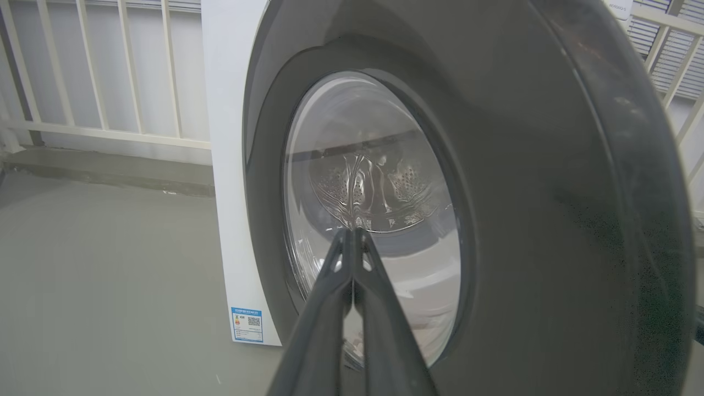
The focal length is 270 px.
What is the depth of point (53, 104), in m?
1.034
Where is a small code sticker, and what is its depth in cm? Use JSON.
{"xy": [245, 317], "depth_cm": 61.1}
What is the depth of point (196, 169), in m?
1.232
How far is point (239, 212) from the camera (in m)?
0.501
